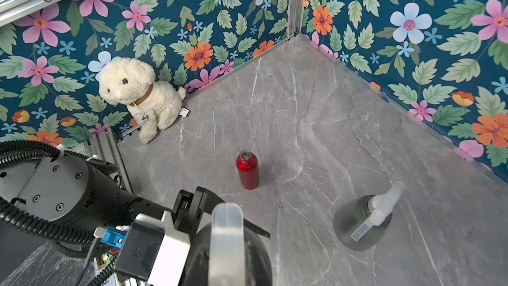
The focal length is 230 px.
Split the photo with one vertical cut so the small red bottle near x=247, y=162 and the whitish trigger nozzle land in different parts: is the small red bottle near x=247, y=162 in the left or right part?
Left

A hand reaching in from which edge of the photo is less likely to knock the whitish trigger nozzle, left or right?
Left

